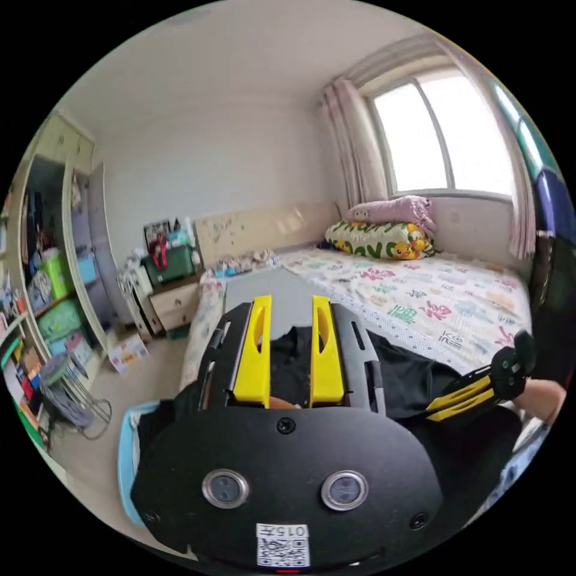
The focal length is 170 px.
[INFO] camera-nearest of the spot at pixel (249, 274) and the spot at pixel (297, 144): the spot at pixel (249, 274)
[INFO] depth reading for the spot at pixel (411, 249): 1.27 m
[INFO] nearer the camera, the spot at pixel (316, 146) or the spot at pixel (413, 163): the spot at pixel (413, 163)
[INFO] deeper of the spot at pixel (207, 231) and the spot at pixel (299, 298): the spot at pixel (207, 231)
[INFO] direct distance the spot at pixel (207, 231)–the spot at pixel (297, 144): 2.11 m
